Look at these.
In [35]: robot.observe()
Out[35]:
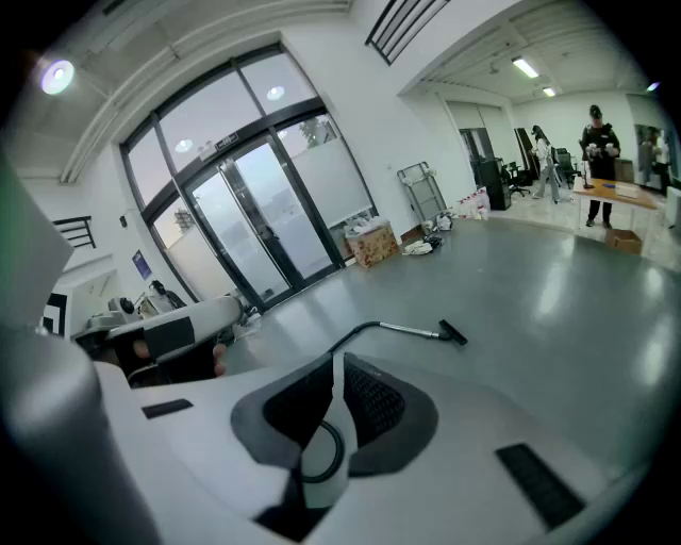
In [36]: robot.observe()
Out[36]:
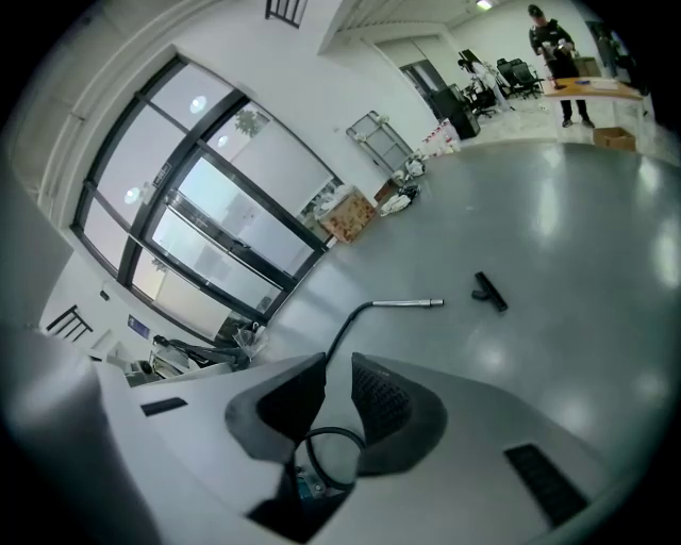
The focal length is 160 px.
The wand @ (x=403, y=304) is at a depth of 0.98 metres.
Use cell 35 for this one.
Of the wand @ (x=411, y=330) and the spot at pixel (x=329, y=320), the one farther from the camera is the spot at pixel (x=329, y=320).
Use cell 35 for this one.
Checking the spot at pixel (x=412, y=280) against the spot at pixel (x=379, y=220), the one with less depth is the spot at pixel (x=412, y=280).
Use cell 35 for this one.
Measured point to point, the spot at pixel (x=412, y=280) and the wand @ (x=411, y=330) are 0.65 metres apart.
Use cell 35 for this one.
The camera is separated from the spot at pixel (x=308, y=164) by 2.12 metres.
